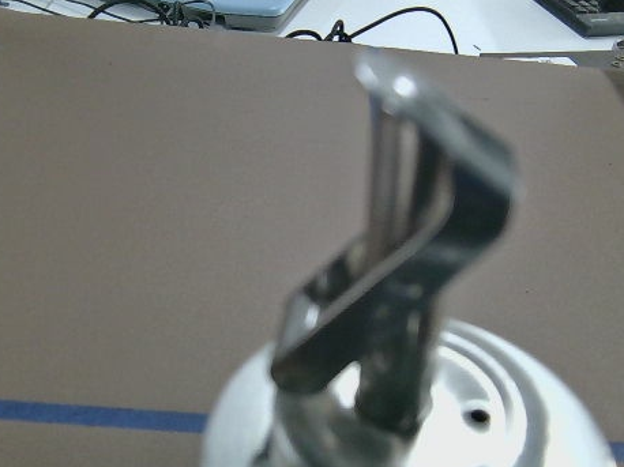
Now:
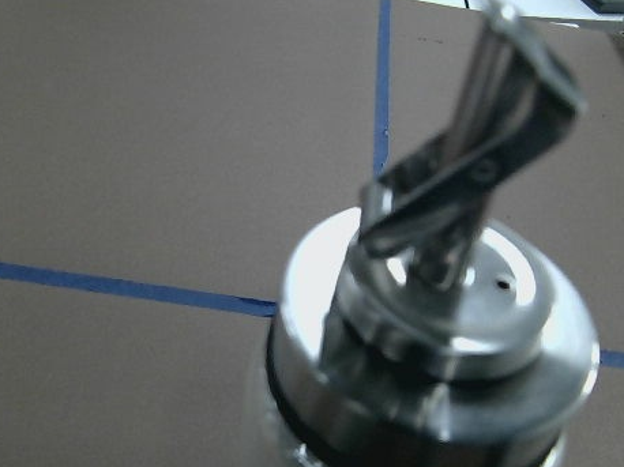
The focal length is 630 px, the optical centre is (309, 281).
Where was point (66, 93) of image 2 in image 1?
[48, 188]
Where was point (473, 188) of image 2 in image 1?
moved
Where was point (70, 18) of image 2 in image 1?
[48, 100]
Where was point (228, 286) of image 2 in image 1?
hidden
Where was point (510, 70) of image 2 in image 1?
moved
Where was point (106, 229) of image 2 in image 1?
[101, 347]
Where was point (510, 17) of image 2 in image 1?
moved
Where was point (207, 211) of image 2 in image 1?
[208, 315]
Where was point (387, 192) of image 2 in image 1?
moved
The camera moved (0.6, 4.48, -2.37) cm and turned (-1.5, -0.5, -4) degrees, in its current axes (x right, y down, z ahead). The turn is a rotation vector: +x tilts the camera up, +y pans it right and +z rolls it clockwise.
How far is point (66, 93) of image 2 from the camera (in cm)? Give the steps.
In image 1: (48, 188)
Lens distortion: small
With the camera's turn undone = (48, 188) rotated by (1.5, 0.5, 4) degrees = (61, 154)
Parallax in y = 154 − 93 = 61 px
Pixels from centre = 154 − 281 = -127 px
Depth = (focal length × move down − pixels from centre × move ahead) / parallax = (630 × 4.48 − (-127) × (-2.37)) / 61 = (2822.4 − 300.99) / 61 = 2521.41 / 61 = 41.3 cm
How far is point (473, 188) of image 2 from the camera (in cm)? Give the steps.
In image 1: it moved, so can't triangulate
Depth by eye ≈ 9.5 cm
